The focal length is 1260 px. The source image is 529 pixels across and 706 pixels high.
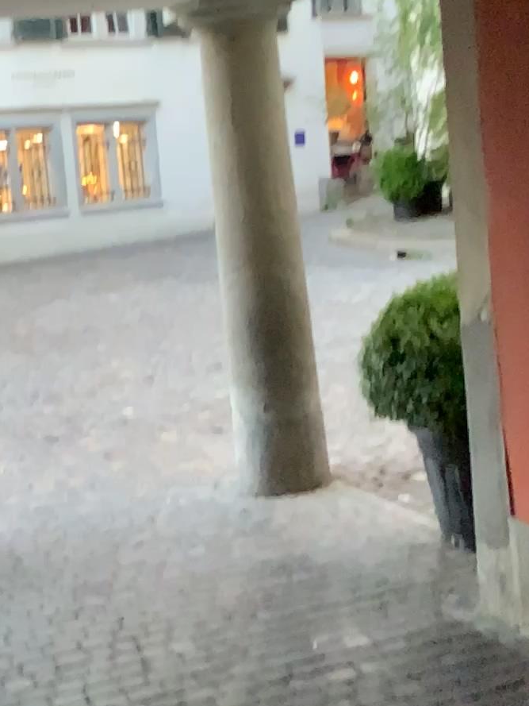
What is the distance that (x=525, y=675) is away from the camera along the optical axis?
350cm

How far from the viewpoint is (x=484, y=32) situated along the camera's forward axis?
11.4ft

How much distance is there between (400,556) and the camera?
4.63 metres

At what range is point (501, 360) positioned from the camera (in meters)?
3.77

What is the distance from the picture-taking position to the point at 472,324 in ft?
12.7

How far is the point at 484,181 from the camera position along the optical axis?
3606 mm

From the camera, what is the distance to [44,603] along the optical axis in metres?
4.45

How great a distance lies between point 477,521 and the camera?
398 centimetres

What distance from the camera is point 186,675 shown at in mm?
3685
